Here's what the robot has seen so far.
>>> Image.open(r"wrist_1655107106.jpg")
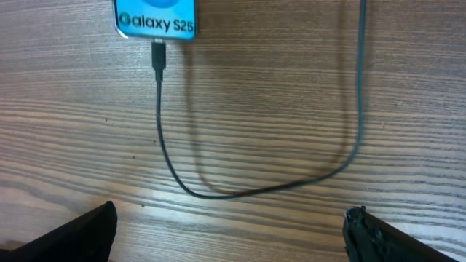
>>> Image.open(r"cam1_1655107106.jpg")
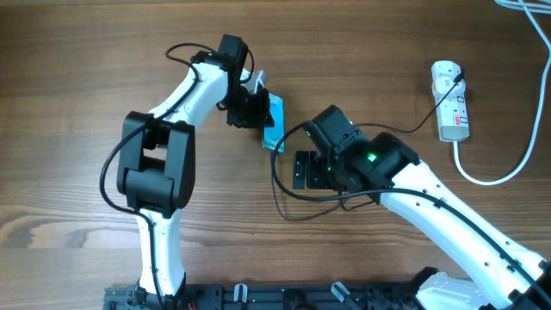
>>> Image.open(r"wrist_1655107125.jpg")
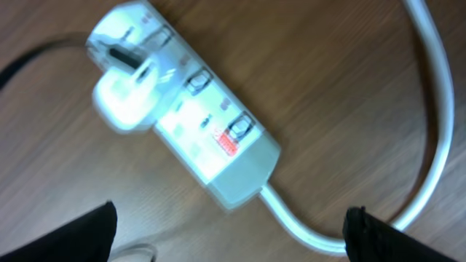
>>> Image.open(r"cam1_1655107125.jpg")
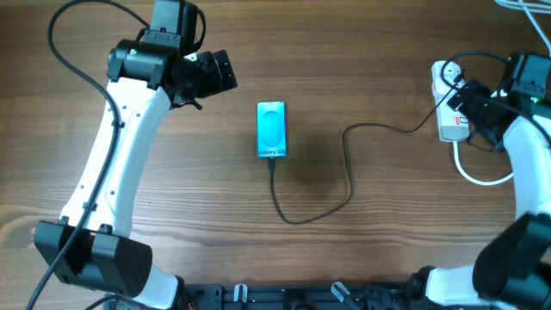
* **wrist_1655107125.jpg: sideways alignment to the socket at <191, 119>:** left: 35 mm
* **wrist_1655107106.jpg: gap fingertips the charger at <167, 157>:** 181 mm
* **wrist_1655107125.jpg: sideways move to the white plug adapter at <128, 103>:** left: 78 mm
